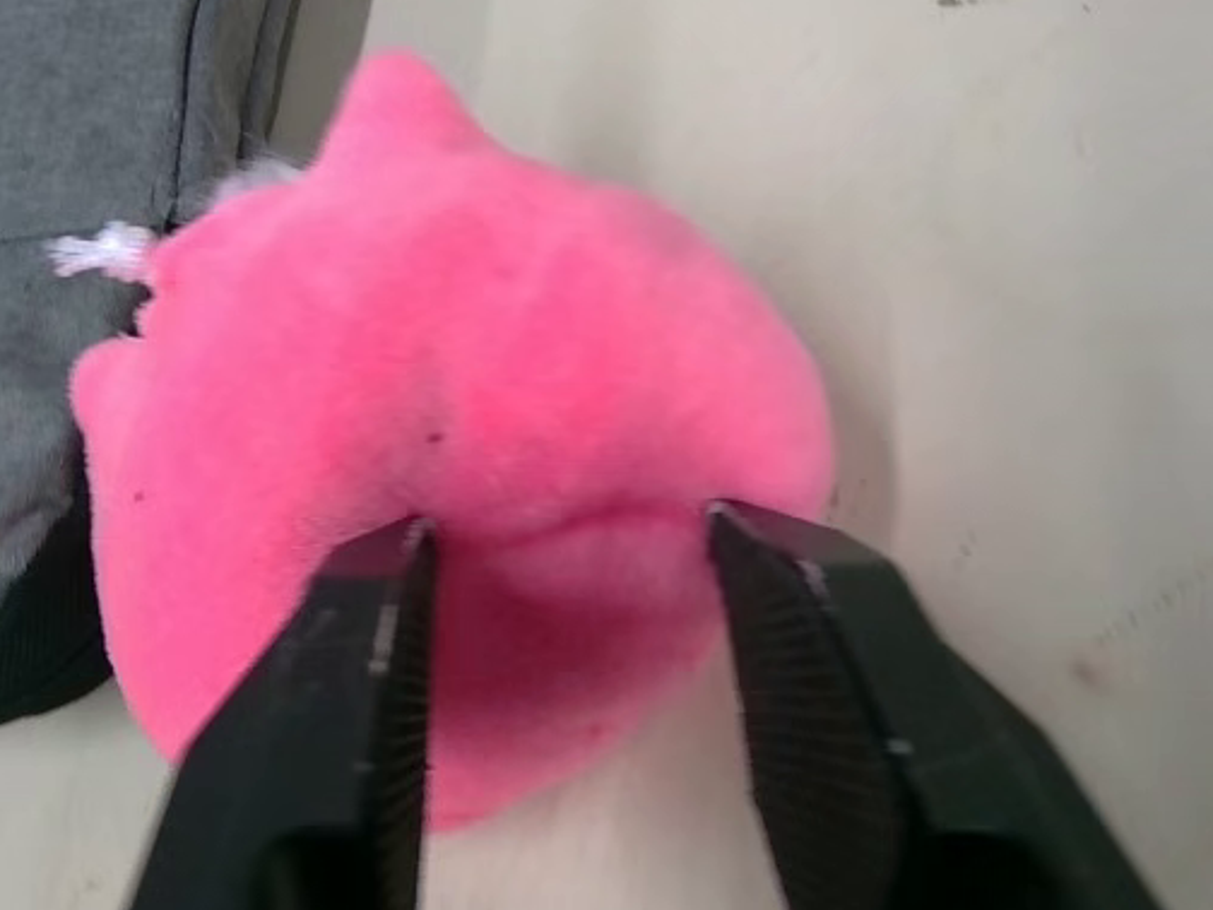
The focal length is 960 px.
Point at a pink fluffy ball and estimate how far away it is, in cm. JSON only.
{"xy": [458, 465], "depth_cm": 9.5}
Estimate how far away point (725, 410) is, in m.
0.10
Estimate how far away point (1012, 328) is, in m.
0.12
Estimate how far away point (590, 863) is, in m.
0.11
